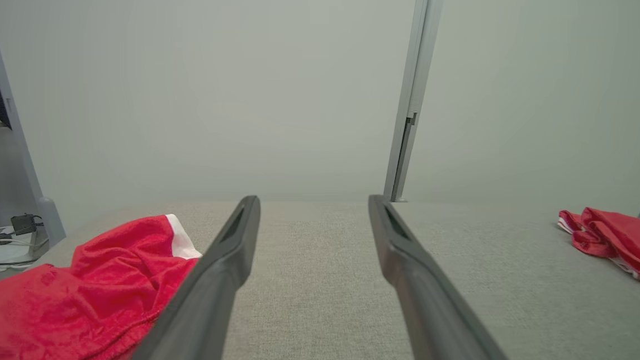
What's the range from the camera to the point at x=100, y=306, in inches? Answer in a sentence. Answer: The point at x=100, y=306 lies at roughly 8.8 inches from the camera.
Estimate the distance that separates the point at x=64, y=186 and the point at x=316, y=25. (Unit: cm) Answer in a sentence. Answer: The direct distance between the point at x=64, y=186 and the point at x=316, y=25 works out to 78.1 centimeters.
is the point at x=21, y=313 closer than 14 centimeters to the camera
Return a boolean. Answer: False
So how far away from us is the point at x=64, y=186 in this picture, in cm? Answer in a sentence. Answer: Seen from the camera, the point at x=64, y=186 lies at a depth of 71.3 centimeters.
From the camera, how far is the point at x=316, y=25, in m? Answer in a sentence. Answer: Along the camera's viewing axis, the point at x=316, y=25 is 0.641 meters out.
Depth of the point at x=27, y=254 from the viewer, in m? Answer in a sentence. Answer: The distance between the lens and the point at x=27, y=254 is 0.849 meters.
